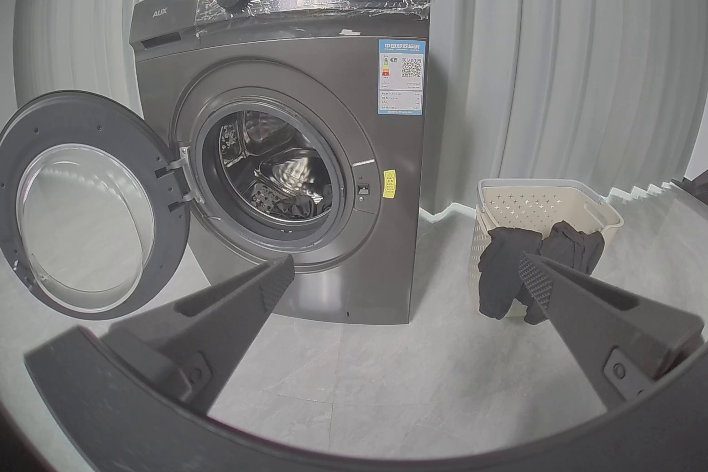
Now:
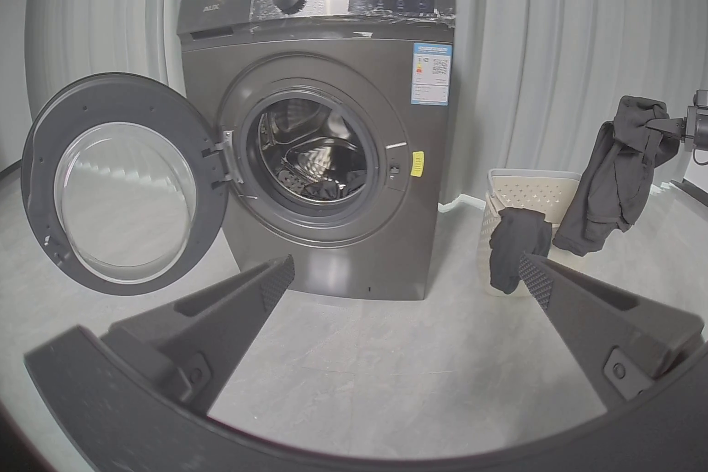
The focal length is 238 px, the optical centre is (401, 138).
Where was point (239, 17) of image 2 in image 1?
[185, 21]
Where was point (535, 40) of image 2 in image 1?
[529, 36]
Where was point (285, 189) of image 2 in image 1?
[251, 208]
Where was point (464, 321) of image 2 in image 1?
[453, 346]
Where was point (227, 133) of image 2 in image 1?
[183, 149]
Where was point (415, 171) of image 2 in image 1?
[386, 192]
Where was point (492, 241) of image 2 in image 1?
[481, 264]
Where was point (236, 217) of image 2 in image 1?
[201, 239]
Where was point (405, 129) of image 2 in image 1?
[372, 143]
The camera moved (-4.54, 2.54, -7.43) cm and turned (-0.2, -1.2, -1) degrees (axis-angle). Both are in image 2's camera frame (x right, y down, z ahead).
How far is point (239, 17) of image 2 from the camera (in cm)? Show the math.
In image 1: (185, 21)
Lens distortion: too large to triangulate
Estimated depth: about 37.1 cm
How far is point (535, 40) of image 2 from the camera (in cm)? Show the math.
In image 1: (529, 36)
Lens distortion: too large to triangulate
Estimated depth: about 92.7 cm
